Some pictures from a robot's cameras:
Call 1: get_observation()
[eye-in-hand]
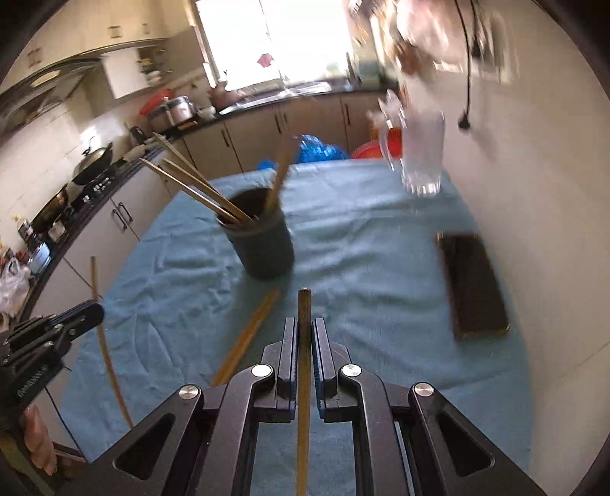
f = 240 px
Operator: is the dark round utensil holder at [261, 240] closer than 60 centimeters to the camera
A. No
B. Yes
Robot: B
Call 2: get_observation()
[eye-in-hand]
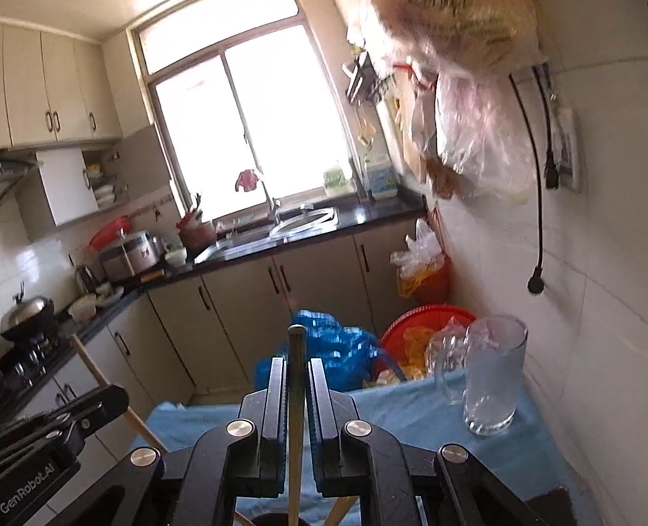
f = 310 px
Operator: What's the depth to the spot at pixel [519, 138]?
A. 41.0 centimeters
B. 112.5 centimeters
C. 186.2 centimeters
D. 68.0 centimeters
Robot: A
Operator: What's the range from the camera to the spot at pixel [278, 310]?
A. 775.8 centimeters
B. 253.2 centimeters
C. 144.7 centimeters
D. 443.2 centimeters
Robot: C
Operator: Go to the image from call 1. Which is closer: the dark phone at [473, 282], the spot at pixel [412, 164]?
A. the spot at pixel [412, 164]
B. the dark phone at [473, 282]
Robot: B
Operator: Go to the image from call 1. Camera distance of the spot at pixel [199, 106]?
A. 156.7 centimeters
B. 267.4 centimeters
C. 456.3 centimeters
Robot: A
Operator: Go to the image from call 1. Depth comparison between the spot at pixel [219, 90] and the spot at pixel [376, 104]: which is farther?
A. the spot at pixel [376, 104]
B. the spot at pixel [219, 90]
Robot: B
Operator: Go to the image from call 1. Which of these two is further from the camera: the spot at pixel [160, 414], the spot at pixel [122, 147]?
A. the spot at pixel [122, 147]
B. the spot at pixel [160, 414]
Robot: A
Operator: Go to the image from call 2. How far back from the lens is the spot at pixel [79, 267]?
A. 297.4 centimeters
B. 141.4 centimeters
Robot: B
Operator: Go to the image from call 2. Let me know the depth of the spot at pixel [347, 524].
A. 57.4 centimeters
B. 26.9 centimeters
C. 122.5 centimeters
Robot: B
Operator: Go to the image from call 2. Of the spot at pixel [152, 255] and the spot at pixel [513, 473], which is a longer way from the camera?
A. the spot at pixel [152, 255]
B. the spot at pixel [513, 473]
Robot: A
